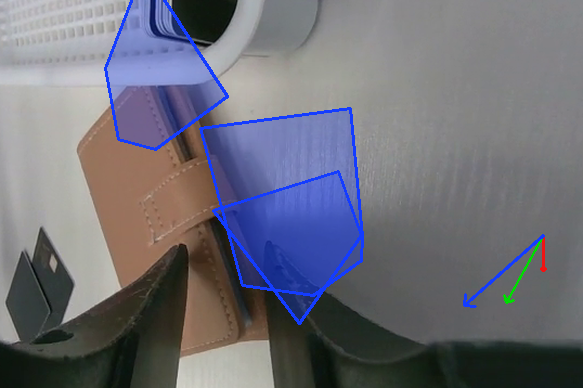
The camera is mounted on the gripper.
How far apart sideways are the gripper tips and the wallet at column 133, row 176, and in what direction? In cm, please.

3.7 centimetres to the left.

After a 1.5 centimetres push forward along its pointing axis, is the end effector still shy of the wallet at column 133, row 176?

Yes.

